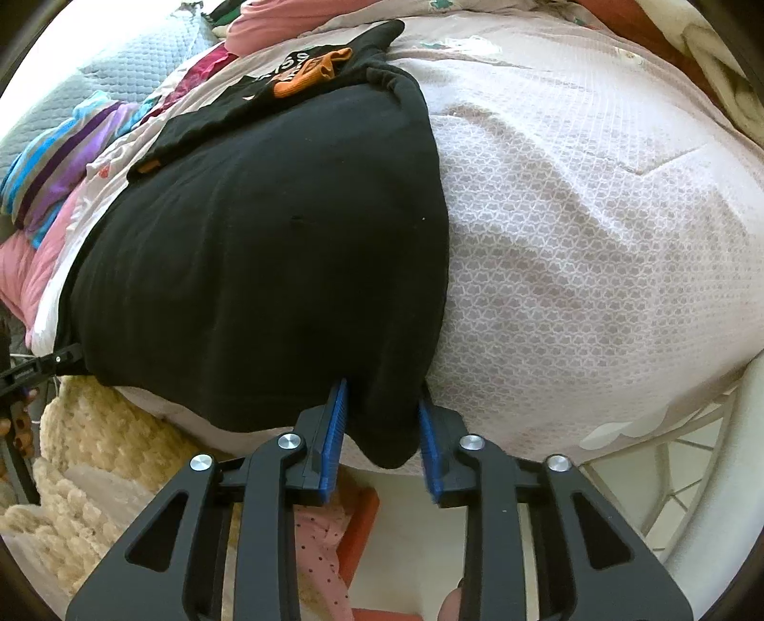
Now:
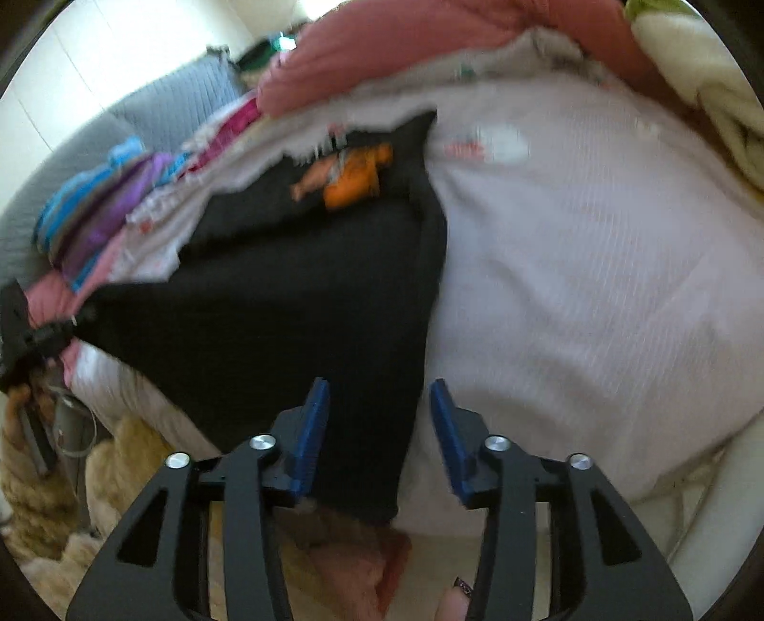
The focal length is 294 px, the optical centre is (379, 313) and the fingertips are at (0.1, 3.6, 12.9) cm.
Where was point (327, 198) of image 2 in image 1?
[277, 89]
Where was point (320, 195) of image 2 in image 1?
[271, 89]
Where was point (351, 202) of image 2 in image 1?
[302, 87]
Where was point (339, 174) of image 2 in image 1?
[294, 72]
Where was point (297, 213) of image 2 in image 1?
[245, 105]
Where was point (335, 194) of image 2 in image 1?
[287, 85]
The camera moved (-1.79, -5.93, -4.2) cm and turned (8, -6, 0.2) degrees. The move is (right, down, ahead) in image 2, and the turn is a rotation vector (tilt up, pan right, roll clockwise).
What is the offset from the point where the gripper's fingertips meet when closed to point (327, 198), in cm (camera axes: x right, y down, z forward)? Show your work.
Match in image 1: (277, 89)
Lens distortion: too large to triangulate
Depth by eye ≈ 26.5 cm
Right of the camera ≈ -5.0 cm
Down from the camera ≈ -11.1 cm
From the fingertips = (right, down, depth) - fingertips = (-5.0, -11.1, 26.5) - (0.1, 3.6, 12.9) = (-5.1, -14.7, 13.6) cm
Would closing now pinch that exact spot? no
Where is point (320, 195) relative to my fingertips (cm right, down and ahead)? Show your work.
Match in image 1: (271, 89)
Lens distortion: too large to triangulate
Depth by eye ≈ 27.2 cm
Right of the camera ≈ -5.9 cm
Down from the camera ≈ -11.8 cm
From the fingertips = (right, down, depth) - fingertips = (-5.9, -11.8, 27.2) - (0.1, 3.6, 12.9) = (-6.0, -15.4, 14.3) cm
Would closing now pinch that exact spot? no
